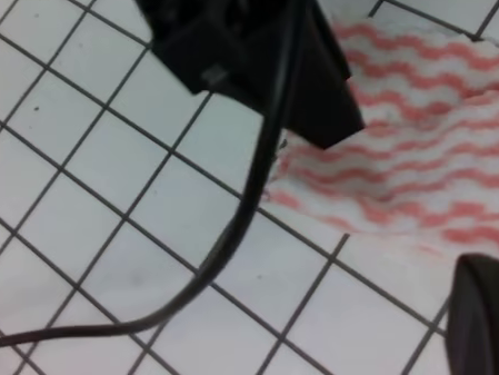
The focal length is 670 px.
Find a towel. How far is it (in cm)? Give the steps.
Position in the image: (468, 160)
Opposite edges: (425, 245), (463, 36)
Span in pixels = sqrt((463 - 425)^2 + (245 - 36)^2) = 212 px
Real span ≈ 9.3 cm
Depth = focal length * real span / span in pixels = 670 * 9.3 / 212 = 29.4 cm
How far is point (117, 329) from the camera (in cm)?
30.8
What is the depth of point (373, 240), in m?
0.282
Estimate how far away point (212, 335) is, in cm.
29.1
